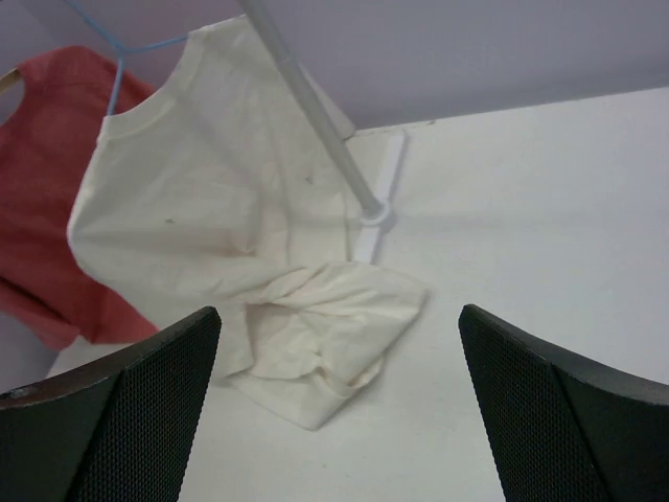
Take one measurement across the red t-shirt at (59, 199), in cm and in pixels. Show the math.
Actual span ≈ 43.1 cm
Edge pixels: (38, 57), (80, 334)
Span in the image = √((80 − 38)² + (334 − 57)²) = 280 px
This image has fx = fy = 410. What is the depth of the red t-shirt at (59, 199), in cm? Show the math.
Distance = focal length × actual span ÷ span in the image = 410 × 43.1 ÷ 280 = 63.1 cm
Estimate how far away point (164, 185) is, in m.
0.498
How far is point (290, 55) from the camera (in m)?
0.419
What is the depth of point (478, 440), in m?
0.445
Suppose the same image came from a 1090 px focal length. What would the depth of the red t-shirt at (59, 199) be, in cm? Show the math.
Distance = focal length × actual span ÷ span in the image = 1090 × 43.1 ÷ 280 = 167.8 cm
